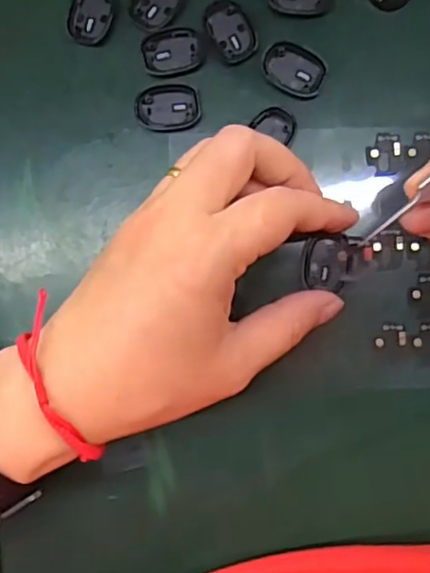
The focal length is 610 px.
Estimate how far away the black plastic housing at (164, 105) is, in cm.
26.8
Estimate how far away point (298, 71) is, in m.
0.263
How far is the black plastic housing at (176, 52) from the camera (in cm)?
27.0
